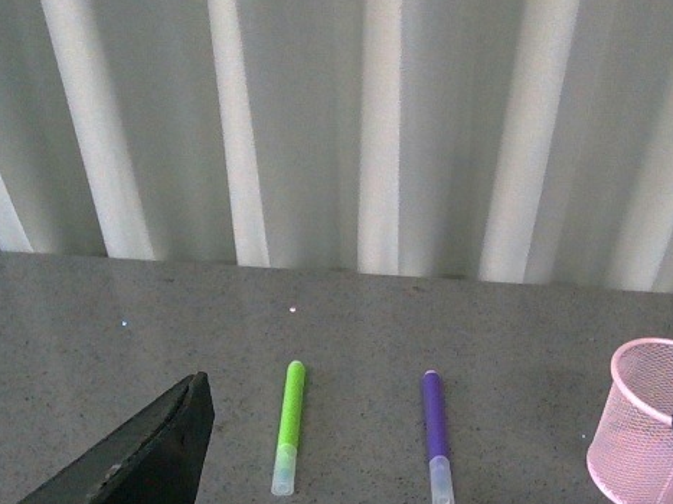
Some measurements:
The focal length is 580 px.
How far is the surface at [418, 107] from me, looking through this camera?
Estimated at 567 mm.
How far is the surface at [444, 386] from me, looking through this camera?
Estimated at 506 mm.
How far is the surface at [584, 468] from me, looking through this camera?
Estimated at 421 mm.
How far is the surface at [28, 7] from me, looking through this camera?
Estimated at 608 mm.
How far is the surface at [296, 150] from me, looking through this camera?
Estimated at 634 mm.
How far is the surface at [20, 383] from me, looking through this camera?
Estimated at 518 mm.
